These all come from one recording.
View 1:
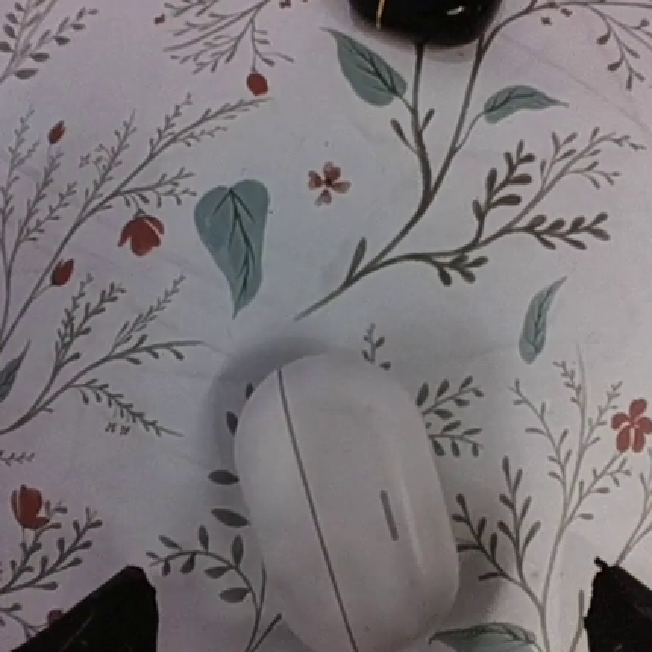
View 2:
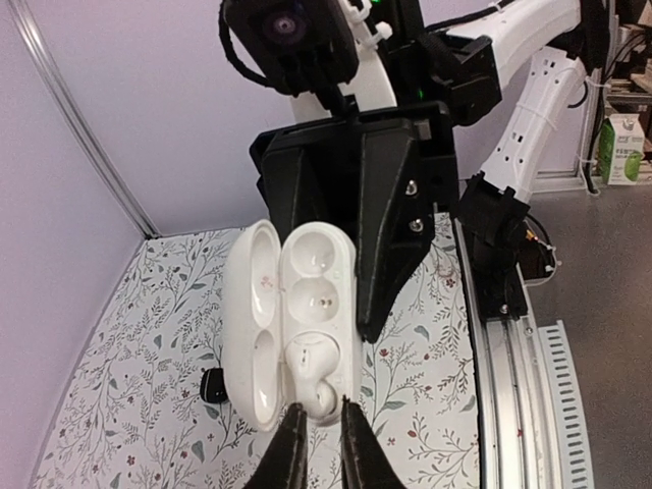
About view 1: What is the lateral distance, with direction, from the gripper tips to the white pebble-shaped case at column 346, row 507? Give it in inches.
0.2 inches left

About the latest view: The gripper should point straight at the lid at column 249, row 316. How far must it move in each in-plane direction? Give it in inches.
0.8 inches left, 1.0 inches up

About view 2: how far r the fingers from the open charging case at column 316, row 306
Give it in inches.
1.3 inches

